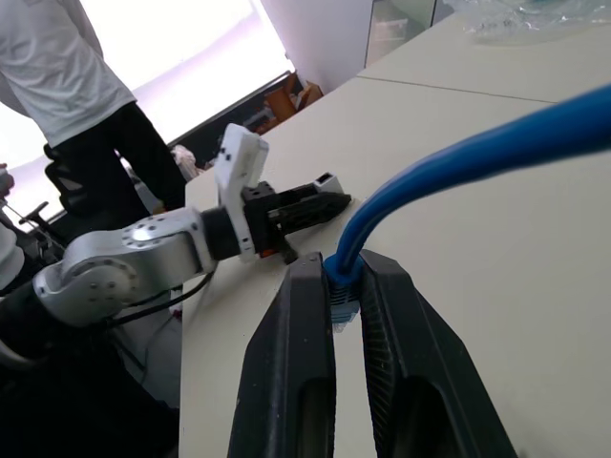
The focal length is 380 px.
Query: Determine whether pixel column 48, row 330 or pixel column 448, row 93 is closer to the camera.
Result: pixel column 48, row 330
Query: Which of these is closer to the viewer: pixel column 464, row 351 or pixel column 271, row 278?
Result: pixel column 464, row 351
Query: delta depth pixel column 19, row 332 vs pixel column 357, row 278 (cm)?
Result: 21.2
Query: What is the depth value of pixel column 110, row 242 (cm)?
Result: 30.3
Query: Pixel column 271, row 278 and pixel column 110, row 242: distance (cm)?
Result: 13.5
Query: Pixel column 19, row 332 and pixel column 448, row 93: distance (cm)?
Result: 50.5
